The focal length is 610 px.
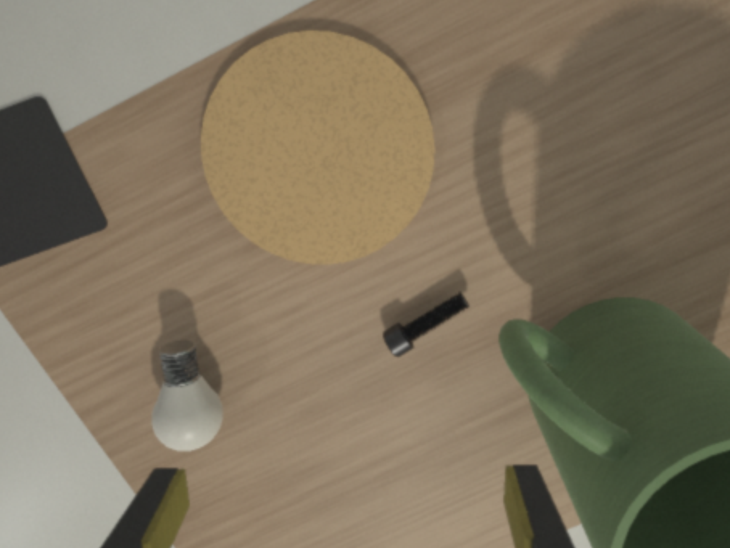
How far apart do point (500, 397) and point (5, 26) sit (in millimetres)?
240

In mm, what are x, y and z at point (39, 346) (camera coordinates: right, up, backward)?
(-134, -30, -265)

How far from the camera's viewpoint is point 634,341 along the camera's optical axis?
21.3 centimetres

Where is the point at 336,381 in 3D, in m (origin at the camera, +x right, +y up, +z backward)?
(-0.011, -0.046, -0.266)

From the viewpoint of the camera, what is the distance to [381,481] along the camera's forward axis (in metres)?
0.282

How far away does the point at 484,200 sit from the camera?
0.239 metres

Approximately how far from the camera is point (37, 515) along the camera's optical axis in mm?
292

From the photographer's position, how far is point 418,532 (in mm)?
290

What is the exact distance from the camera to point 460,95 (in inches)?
8.92

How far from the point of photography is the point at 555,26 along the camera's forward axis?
8.56 inches

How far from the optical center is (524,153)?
0.233 m

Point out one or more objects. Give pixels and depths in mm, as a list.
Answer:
- bolt [422,325]: 247 mm
- mug [724,510]: 221 mm
- coaster [317,147]: 231 mm
- bulb [185,400]: 246 mm
